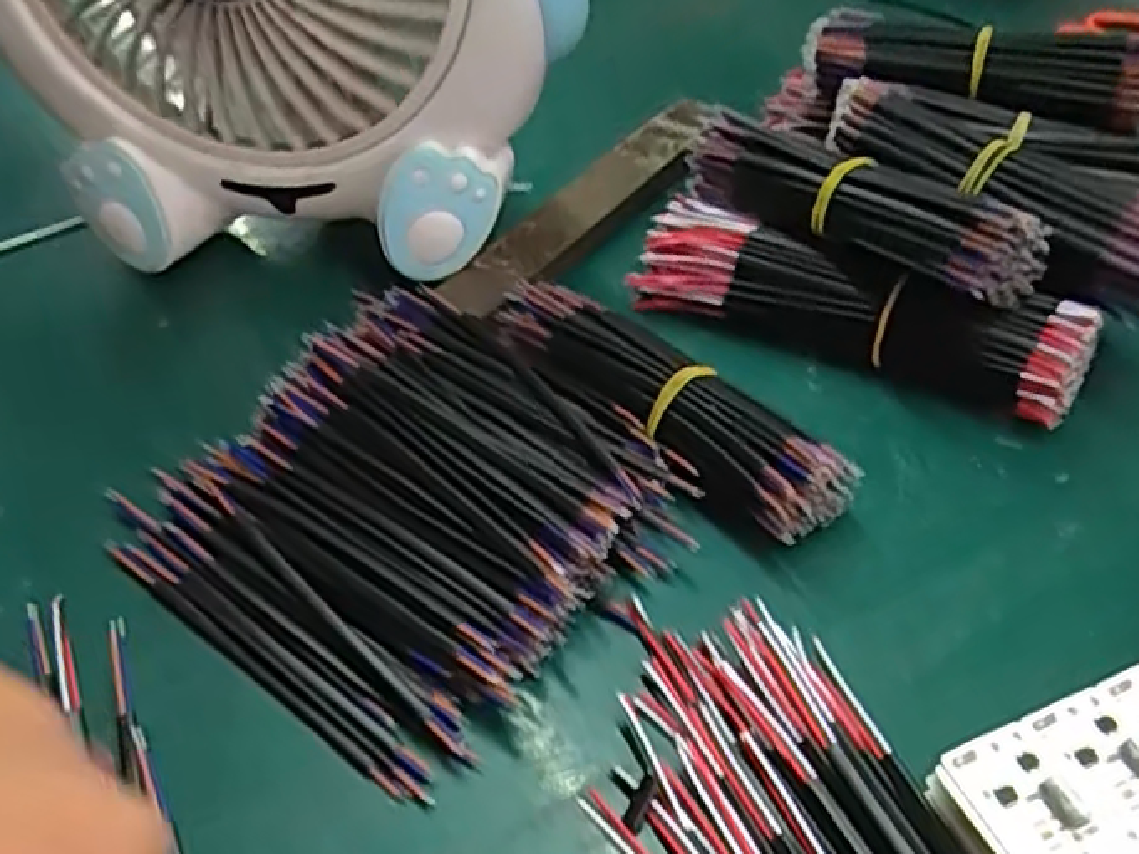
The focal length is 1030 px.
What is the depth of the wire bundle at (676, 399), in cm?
37.9
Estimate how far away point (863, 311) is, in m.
0.400
